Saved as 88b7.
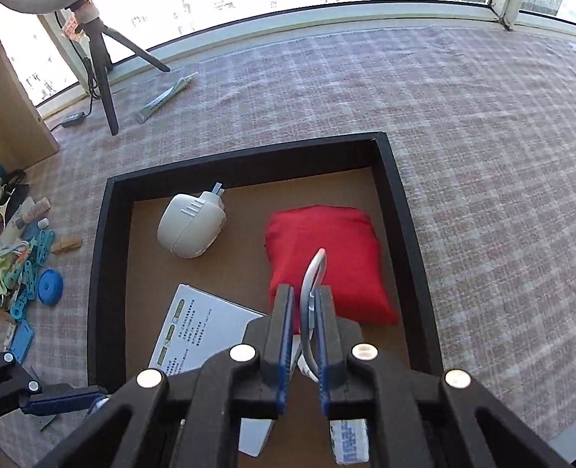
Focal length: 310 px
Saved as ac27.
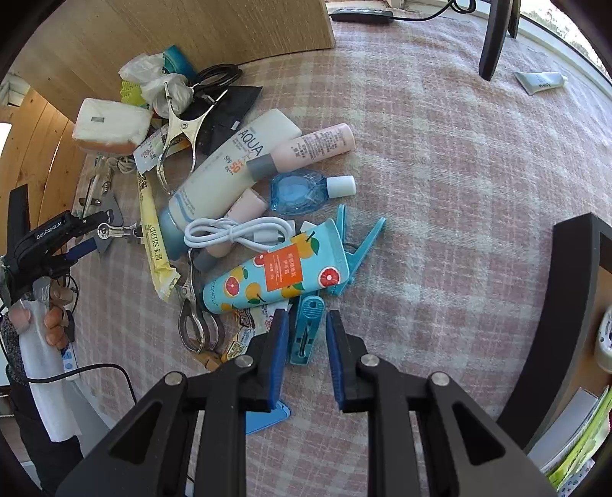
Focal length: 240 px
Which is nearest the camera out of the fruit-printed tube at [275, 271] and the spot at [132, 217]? fruit-printed tube at [275, 271]
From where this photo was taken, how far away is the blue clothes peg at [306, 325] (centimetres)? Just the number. 13.3
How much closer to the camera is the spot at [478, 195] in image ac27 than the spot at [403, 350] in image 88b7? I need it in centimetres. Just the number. 12.9
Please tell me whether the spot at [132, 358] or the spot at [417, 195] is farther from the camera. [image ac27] spot at [132, 358]
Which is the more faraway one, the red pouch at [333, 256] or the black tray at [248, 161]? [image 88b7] black tray
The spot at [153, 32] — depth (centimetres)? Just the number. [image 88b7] 44.5
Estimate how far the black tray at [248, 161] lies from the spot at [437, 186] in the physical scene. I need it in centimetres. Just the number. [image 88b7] 21.3
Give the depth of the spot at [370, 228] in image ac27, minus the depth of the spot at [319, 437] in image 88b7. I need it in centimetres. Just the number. -8.8
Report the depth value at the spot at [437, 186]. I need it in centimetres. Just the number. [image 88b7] 31.4
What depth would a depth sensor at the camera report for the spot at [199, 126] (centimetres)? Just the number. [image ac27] 16.6
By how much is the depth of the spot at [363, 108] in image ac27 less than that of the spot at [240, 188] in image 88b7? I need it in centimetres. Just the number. 19.0
